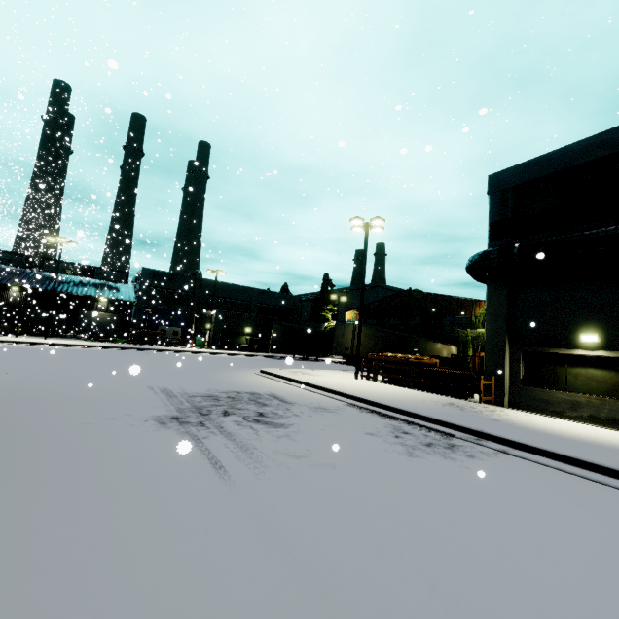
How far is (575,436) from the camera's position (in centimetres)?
863

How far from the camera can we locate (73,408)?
793 centimetres

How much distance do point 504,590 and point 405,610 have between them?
1.10 m

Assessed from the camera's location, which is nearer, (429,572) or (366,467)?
(429,572)

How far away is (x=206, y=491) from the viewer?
429 cm

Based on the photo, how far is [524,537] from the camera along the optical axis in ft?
12.8

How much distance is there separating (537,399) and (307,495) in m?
12.5

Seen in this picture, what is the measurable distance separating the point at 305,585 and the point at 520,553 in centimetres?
258

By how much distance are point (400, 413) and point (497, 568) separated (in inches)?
287

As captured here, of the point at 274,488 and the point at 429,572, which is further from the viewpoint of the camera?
the point at 274,488

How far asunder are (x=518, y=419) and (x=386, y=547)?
925 centimetres

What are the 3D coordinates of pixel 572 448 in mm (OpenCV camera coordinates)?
(6223, 3297, 7354)

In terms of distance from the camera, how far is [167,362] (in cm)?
2141

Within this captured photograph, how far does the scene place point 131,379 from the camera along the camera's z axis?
13.2m

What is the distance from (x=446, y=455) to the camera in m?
6.85

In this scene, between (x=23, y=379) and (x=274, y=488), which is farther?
(x=23, y=379)

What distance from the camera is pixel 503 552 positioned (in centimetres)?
353

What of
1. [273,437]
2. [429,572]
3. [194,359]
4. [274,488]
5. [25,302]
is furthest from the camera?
[25,302]

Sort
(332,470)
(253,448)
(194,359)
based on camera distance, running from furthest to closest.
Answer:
(194,359) > (253,448) > (332,470)

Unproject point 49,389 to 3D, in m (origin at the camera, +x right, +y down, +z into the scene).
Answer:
(-8.22, 2.55, 9.81)

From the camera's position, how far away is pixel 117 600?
2465mm

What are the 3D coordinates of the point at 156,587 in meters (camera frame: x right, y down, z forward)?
(-1.30, 2.37, 2.63)

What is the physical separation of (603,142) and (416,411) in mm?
12467
